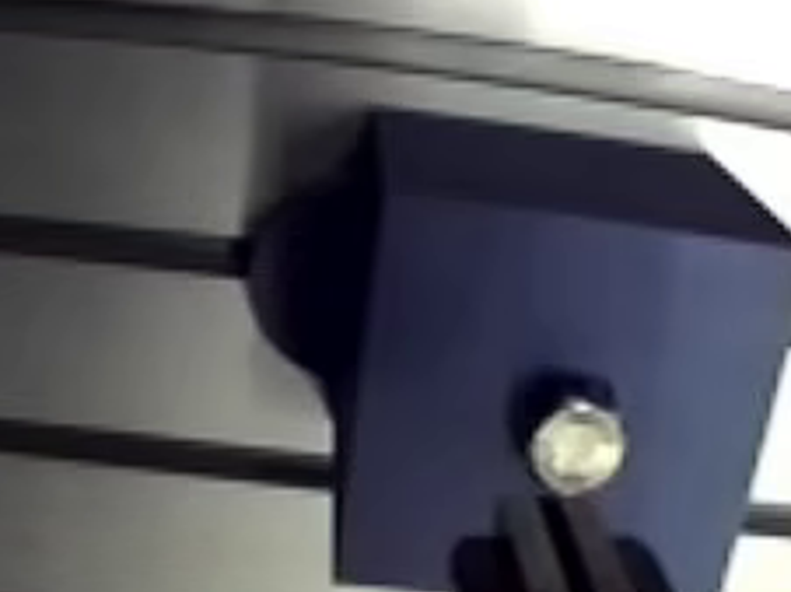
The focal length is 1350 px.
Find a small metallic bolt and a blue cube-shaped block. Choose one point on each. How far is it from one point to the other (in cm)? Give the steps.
Small metallic bolt: at (582, 436), depth ≈ 22.1 cm
Blue cube-shaped block: at (582, 257), depth ≈ 21.9 cm
Difference across the image ≈ 3.0 cm
Depth difference = 22.1 - 21.9 = 0.2 cm
Total distance = sqrt(difference across the image^2 + depth difference^2) = sqrt(3.0^2 + 0.2^2) = 3.0 cm
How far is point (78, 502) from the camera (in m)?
0.32
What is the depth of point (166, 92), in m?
0.28
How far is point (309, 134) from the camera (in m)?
0.28
